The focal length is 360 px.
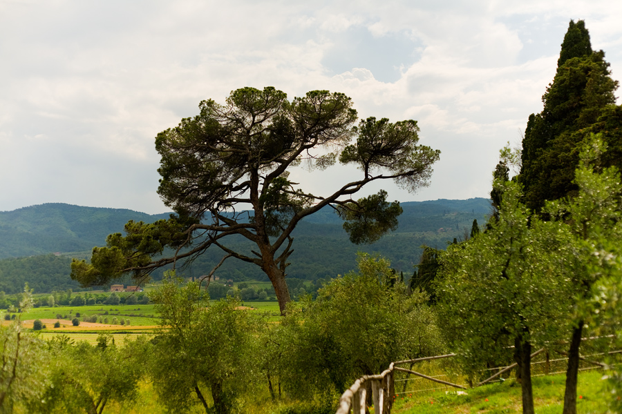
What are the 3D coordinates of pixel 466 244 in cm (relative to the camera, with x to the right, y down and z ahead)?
(530, 128, 1237)

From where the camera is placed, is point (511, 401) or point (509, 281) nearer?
point (509, 281)

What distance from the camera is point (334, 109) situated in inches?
976

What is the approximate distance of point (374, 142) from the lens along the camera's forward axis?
977 inches

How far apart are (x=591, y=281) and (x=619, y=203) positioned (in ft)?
12.1

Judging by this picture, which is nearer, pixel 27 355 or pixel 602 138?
pixel 27 355

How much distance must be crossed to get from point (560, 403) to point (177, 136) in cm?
2417

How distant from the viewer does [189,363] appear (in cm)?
1767

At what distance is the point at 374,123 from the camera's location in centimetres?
2441

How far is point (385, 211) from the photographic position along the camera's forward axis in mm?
25891

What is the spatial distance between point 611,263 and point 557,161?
22.4 m

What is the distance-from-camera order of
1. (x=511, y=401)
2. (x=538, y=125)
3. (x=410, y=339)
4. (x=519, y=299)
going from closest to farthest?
(x=519, y=299), (x=511, y=401), (x=410, y=339), (x=538, y=125)

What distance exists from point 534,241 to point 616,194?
101 inches

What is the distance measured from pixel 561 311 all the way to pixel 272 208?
20.4 metres

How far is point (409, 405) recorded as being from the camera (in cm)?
1572

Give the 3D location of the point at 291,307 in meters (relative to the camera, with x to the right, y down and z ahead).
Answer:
(-1.22, 6.44, 23.27)

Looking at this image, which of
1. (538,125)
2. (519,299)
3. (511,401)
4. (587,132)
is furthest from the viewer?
(538,125)

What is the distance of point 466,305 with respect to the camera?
33.0 feet

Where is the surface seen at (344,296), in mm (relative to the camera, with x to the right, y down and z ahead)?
(1711, 4568, 18547)

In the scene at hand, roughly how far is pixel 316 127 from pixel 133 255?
1501 centimetres

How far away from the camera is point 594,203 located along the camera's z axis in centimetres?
868

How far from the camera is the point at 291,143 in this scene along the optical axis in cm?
2747

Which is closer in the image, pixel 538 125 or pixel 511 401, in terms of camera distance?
pixel 511 401
